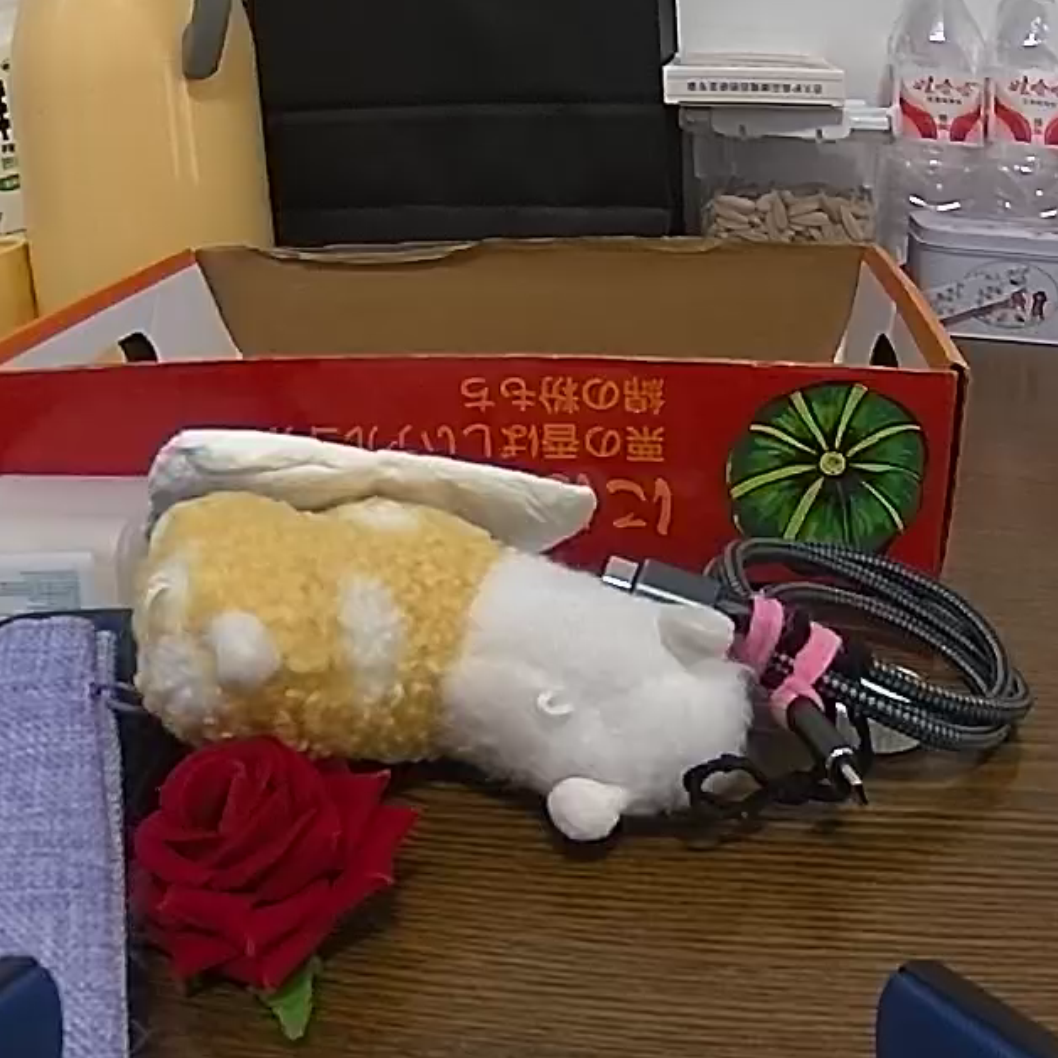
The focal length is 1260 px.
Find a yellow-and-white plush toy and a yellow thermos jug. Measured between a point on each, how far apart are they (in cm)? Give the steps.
Yellow-and-white plush toy: pixel (325, 593), depth ≈ 24.5 cm
Yellow thermos jug: pixel (138, 130), depth ≈ 59.0 cm
Gap in the image plane ≈ 30.1 cm
Depth gap = 59.0 − 24.5 = 34.5 cm
Distance = √(gap in the image plane² + depth gap²) = √(30.1² + 34.5²) = 45.8 cm
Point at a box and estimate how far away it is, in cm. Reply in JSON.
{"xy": [757, 388], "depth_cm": 34.6}
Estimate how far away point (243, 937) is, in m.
0.227
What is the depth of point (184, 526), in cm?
25.2
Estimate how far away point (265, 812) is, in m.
0.235
